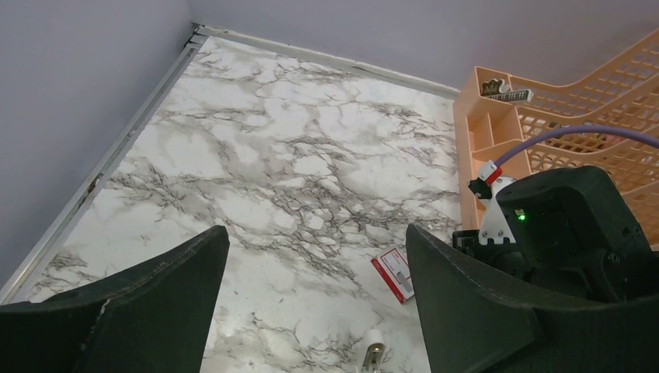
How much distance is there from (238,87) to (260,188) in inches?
8.44

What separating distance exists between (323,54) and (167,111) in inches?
12.67

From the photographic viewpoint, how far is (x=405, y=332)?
0.414 m

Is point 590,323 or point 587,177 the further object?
point 587,177

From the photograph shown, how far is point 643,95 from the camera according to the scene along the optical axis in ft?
1.643

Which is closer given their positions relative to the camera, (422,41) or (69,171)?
(69,171)

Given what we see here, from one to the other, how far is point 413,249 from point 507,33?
0.599 m

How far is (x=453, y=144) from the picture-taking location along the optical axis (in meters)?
0.603

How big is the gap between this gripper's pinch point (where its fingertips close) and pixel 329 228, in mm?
326

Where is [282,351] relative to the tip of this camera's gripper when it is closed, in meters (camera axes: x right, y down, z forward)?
(-0.050, 0.164, 0.232)

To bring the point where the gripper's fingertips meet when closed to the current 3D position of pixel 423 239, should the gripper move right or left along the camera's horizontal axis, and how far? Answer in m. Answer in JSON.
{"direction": "right", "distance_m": 0.041}

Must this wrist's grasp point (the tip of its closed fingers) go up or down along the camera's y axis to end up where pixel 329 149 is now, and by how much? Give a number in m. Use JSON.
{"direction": "up", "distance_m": 0.085}

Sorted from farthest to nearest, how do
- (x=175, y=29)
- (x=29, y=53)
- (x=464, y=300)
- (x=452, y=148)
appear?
1. (x=175, y=29)
2. (x=452, y=148)
3. (x=29, y=53)
4. (x=464, y=300)

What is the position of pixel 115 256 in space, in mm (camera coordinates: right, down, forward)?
(-265, 80, 406)

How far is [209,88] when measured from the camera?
580mm

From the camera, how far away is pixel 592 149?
0.596 meters

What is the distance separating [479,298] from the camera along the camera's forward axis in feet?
0.252

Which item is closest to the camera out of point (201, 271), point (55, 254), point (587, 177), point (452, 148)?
point (201, 271)

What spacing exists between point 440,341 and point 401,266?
0.348 meters

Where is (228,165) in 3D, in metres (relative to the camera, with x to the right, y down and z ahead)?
(-0.155, -0.038, 0.503)

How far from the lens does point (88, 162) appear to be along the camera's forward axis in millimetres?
490

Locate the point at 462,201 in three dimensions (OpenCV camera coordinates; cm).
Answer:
(20.5, 1.7, 52.8)

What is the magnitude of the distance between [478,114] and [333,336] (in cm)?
42.8

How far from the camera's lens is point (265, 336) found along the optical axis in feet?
1.268

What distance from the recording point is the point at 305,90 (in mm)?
616

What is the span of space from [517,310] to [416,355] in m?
0.388
